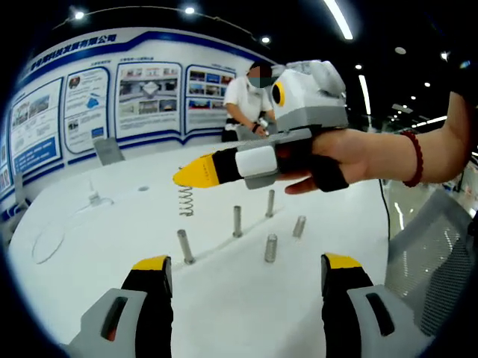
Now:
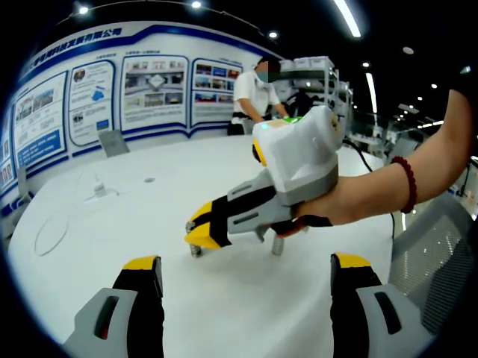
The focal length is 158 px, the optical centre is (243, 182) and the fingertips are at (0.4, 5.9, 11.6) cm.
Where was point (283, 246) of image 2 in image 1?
[276, 252]
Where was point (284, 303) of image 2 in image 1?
[282, 307]
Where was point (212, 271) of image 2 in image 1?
[207, 276]
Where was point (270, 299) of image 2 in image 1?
[266, 303]
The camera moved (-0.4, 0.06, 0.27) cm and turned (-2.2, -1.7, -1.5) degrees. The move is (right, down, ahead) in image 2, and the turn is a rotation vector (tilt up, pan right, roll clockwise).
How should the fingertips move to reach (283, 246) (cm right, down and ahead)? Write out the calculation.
Match in image 1: (276, 252)
Lens distortion: small
Corrected for the turn = (276, 252) rotated by (2.2, 1.7, 1.5) degrees = (279, 246)
Parallax in x = 279 - 283 = -4 px, too small to triangulate
Depth ≈ 22.6 cm
Right of the camera ≈ 6.3 cm
Down from the camera ≈ 9.9 cm
From the fingertips = (right, down, depth) - fingertips = (6.3, 9.9, 22.6) - (0.4, 5.9, 11.6) = (5.9, 4.0, 11.0) cm
Between the fingers? no
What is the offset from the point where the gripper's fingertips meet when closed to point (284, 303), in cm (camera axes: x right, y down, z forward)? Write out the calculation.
Match in image 1: (282, 307)
Lens distortion: too large to triangulate
Depth ≈ 14.0 cm
Right of the camera ≈ 4.9 cm
Down from the camera ≈ 14.2 cm
From the fingertips = (right, down, depth) - fingertips = (4.9, 14.2, 14.0) - (0.4, 5.9, 11.6) = (4.5, 8.3, 2.4) cm
Between the fingers? no
